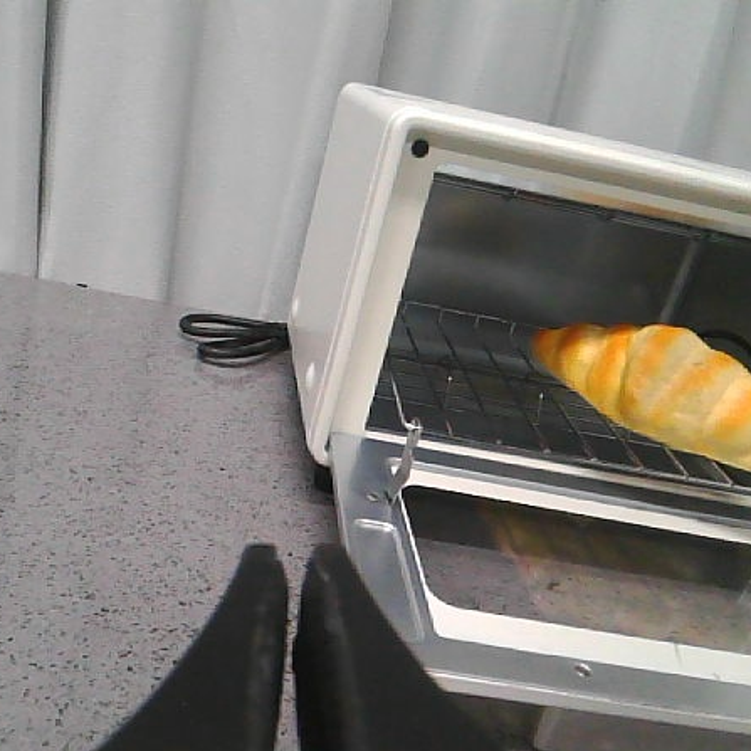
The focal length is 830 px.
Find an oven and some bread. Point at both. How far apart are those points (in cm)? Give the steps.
Oven: at (620, 592), depth: about 42.3 cm
Bread: at (669, 387), depth: about 40.5 cm
Offset across the image: about 10.6 cm
Depth offset = 42.3 - 40.5 = 1.8 cm
Straight-line distance = sqrt(offset across the image^2 + depth offset^2) = sqrt(10.6^2 + 1.8^2) = 10.8 cm
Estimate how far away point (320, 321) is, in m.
0.46
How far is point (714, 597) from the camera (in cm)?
43.9
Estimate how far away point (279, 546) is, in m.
0.40
